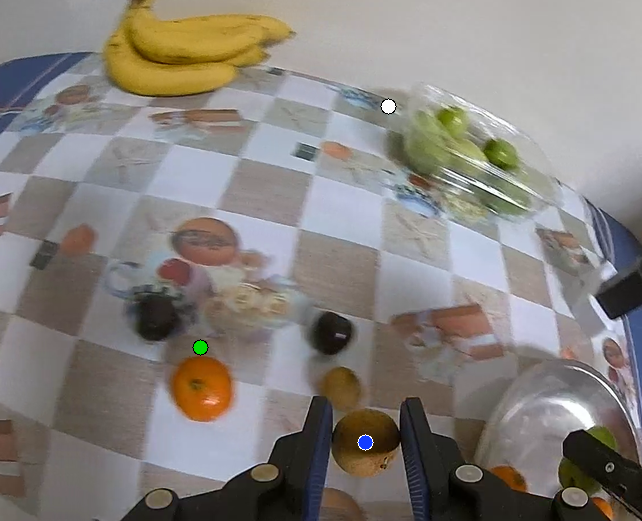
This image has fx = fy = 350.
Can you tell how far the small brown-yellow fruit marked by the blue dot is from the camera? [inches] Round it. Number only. 4
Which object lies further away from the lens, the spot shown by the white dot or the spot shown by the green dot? spot shown by the white dot
